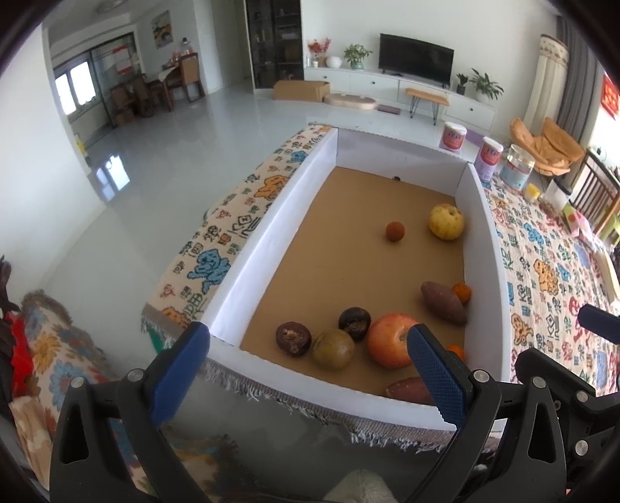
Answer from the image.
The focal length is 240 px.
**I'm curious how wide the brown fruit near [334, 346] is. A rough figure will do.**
5 cm.

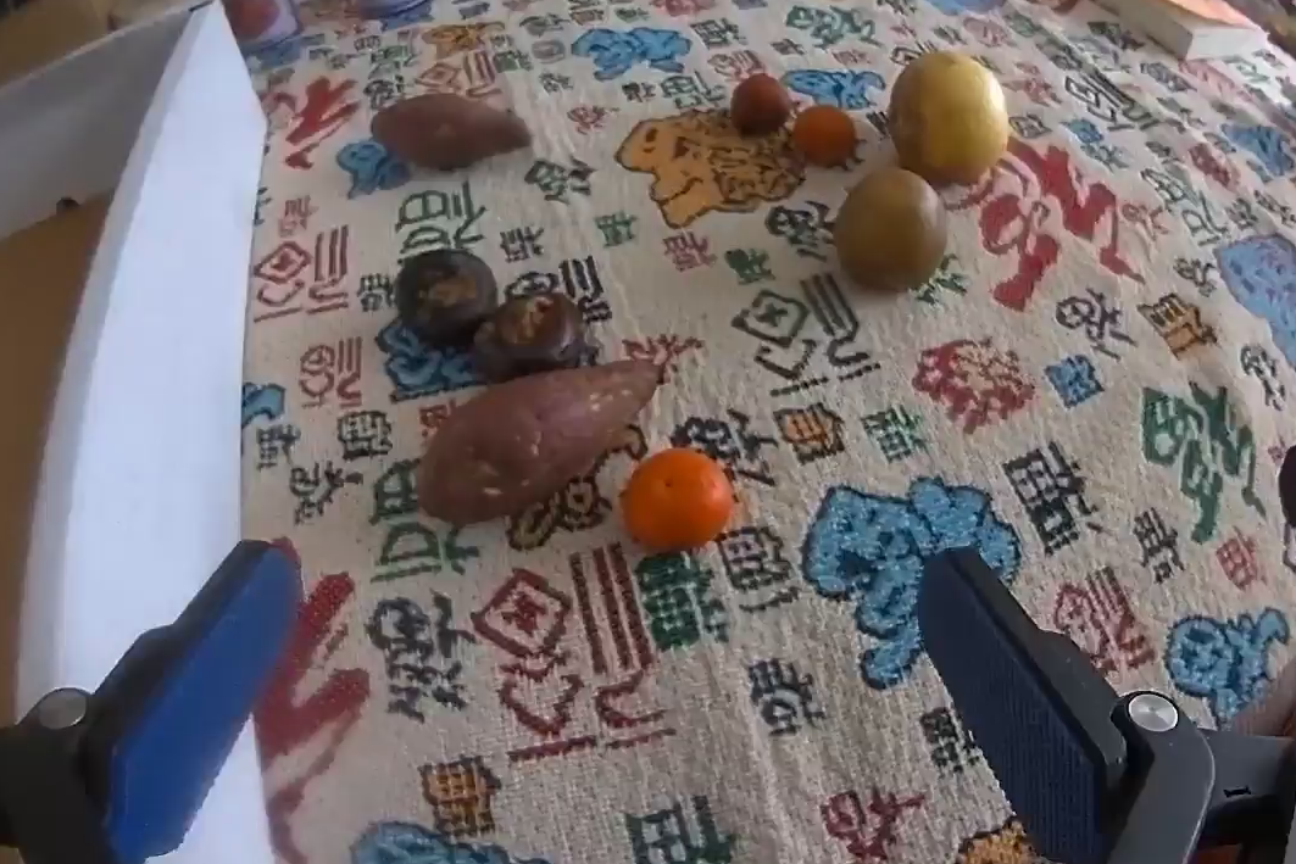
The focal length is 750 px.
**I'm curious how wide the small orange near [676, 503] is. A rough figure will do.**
3 cm.

